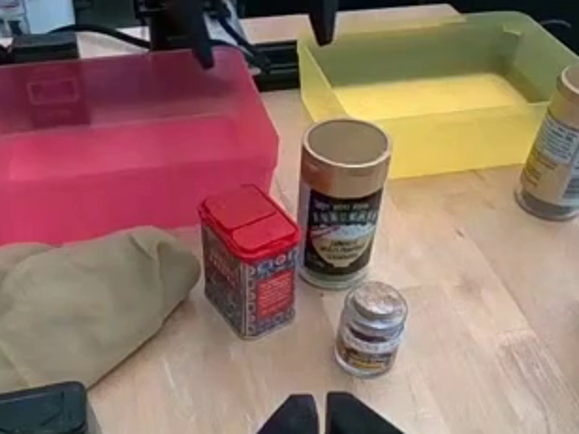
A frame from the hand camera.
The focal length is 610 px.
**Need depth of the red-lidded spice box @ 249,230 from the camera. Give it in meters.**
0.382 m

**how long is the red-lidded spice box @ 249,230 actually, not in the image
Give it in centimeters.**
10.0 cm

